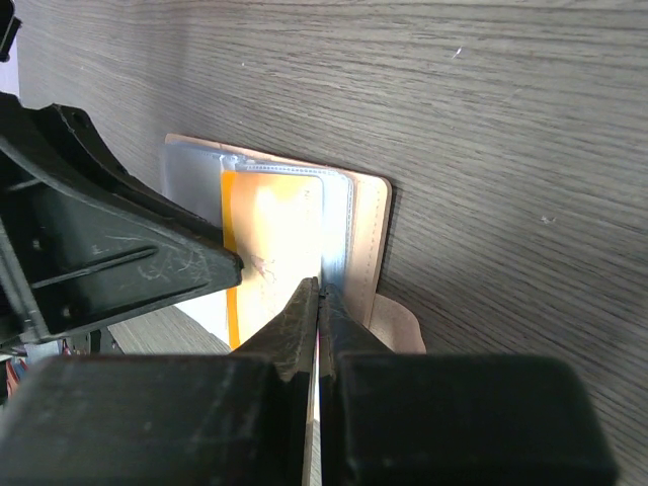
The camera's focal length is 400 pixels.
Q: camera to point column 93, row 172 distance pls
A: 7.0 inches
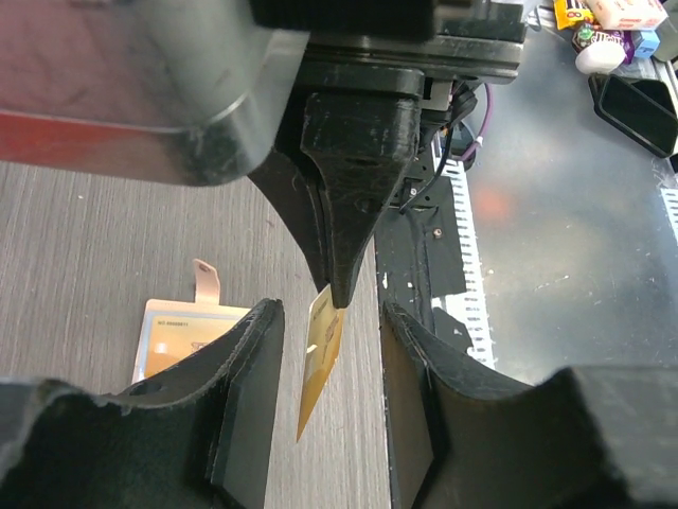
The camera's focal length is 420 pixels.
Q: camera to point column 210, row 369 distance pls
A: 3.3 inches
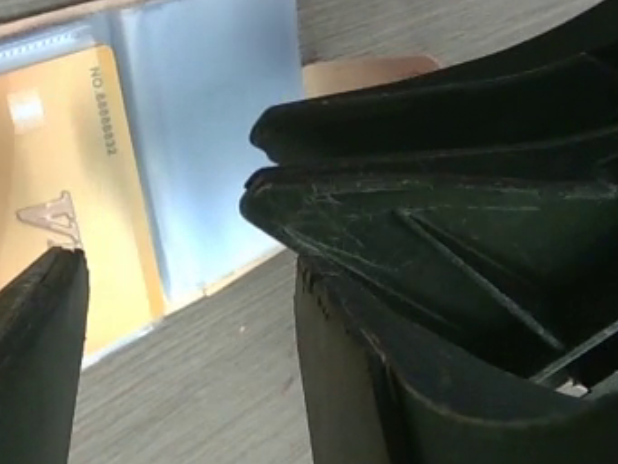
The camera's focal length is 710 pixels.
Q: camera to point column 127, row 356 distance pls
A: 9.0 inches
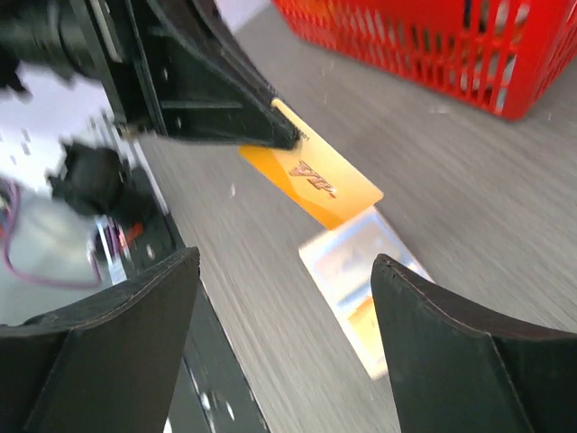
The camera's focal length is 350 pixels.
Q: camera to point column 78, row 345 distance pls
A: 2.6 inches
